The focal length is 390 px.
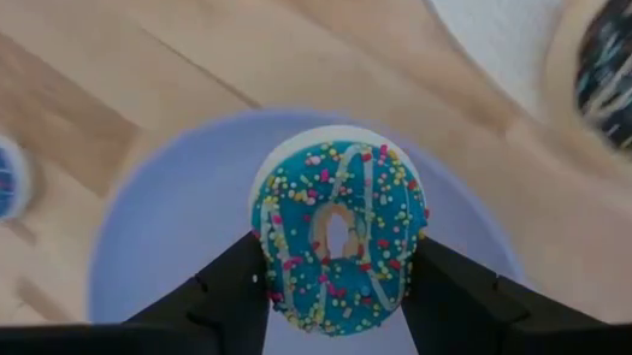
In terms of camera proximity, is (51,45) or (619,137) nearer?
(619,137)

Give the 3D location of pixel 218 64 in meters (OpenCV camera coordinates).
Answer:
(-0.046, -0.053, 0.183)

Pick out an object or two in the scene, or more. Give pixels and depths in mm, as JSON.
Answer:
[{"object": "teal sprinkled donut", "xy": [341, 231], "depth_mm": 94}]

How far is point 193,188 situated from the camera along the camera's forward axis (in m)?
0.182

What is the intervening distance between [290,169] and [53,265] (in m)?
0.199

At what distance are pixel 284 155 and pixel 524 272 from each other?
128 millimetres

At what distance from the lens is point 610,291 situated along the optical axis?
0.163 m

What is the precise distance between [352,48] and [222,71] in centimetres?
6.1

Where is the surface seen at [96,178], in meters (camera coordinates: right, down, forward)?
(-0.117, 0.001, 0.204)

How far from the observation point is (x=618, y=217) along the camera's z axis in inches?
6.28

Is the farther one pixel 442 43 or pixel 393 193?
pixel 442 43

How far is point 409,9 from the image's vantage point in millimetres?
164

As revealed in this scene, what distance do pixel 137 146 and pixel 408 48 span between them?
0.139 metres

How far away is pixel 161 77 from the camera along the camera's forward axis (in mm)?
189

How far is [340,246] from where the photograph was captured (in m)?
0.096

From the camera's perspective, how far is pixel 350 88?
0.567ft

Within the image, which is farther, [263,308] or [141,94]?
[141,94]

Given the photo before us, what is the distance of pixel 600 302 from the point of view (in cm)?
16.4
